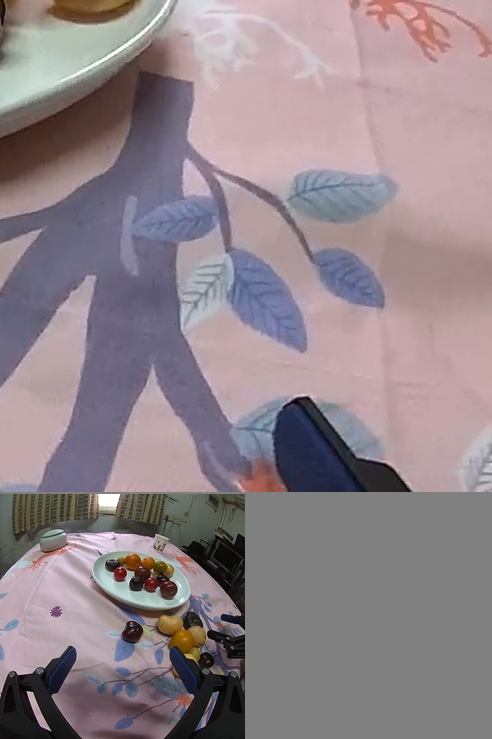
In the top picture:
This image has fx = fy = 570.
What depth does the camera see point 451,208 at?
(A) 0.21 m
(B) 0.10 m
(C) 0.45 m
(A)
Guess how far point 149,137 is from the lens.
(A) 0.36 m
(B) 0.11 m
(C) 0.20 m
(D) 0.06 m
(C)
So how far away from us is point 270,447 in this picture?
(A) 0.31 m
(B) 0.65 m
(C) 0.14 m
(C)
How far are point 149,137 and point 471,266 from each other?
(A) 0.19 m
(B) 0.06 m
(C) 0.09 m
(D) 0.13 m
(D)
closest to cam between point 471,266 and point 134,388?
(A) point 471,266
(B) point 134,388
(B)
